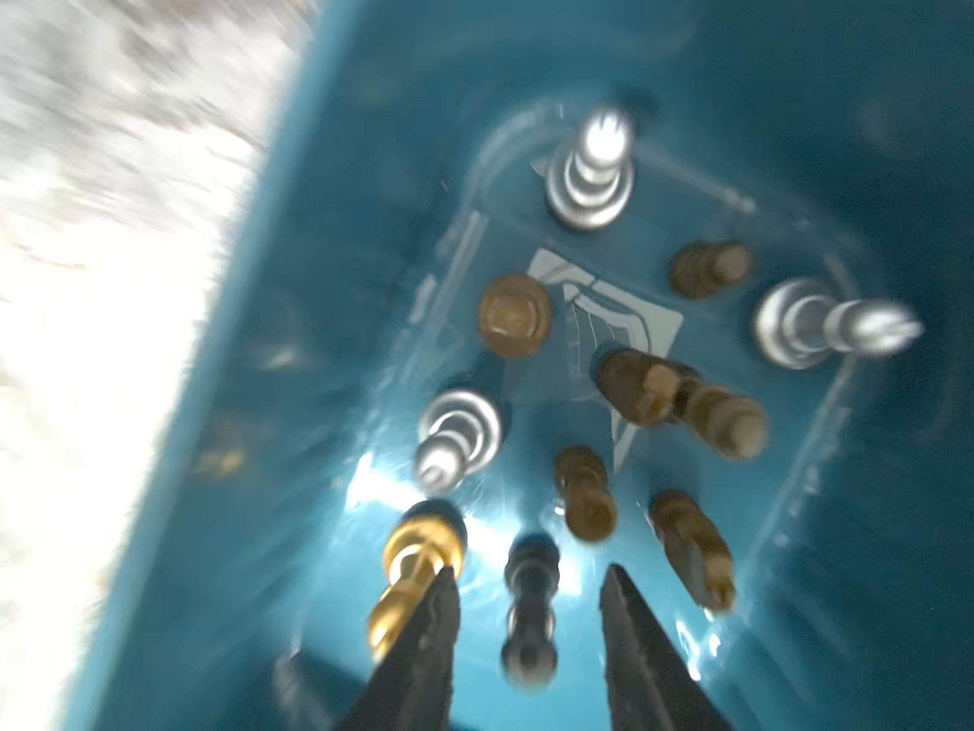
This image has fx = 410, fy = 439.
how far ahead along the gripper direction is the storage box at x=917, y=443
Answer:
The gripper's remaining advance to be level with the storage box at x=917, y=443 is 3.1 centimeters.
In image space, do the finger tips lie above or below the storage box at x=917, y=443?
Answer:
In the frame, the finger tips are below the storage box at x=917, y=443.
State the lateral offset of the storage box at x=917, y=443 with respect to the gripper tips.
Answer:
The side offset from the fingertips to the storage box at x=917, y=443 works out to 10.7 centimeters to the right.
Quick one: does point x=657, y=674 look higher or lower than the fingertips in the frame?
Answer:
Point x=657, y=674 is lower in the frame.
